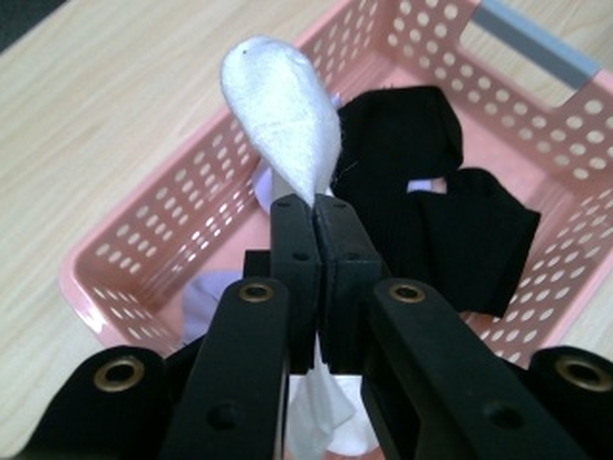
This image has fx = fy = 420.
camera depth of pixel 372,64:
34.0 centimeters
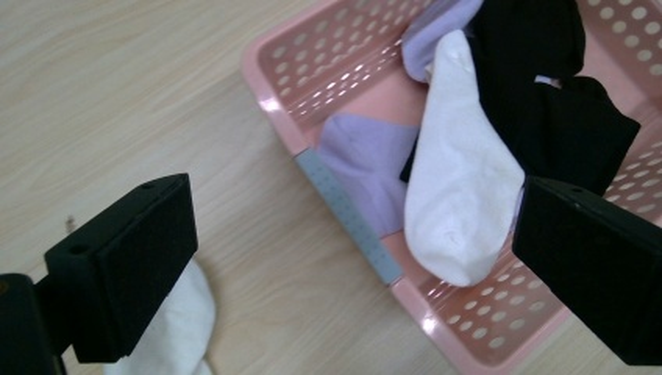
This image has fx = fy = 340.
camera depth of pixel 339,227:
25.1 centimeters
